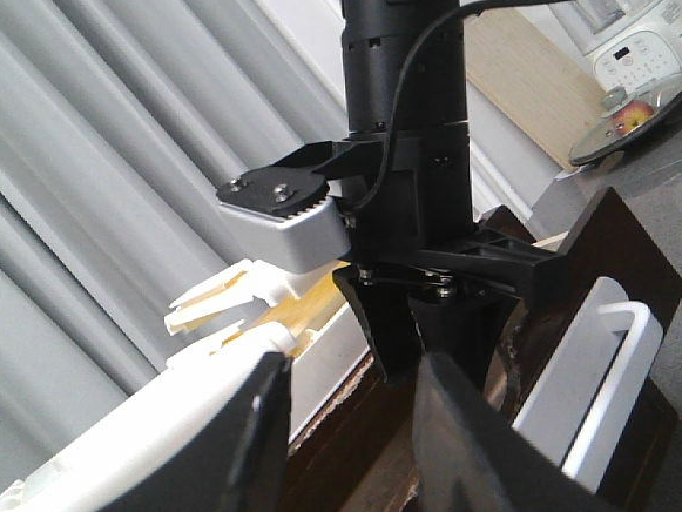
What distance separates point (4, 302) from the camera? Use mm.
716 mm

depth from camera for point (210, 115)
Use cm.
94.5 cm

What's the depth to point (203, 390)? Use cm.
30.0 cm

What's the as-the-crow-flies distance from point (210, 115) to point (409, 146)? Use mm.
778 mm

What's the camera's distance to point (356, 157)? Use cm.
23.4 cm

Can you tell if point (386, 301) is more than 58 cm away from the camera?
no

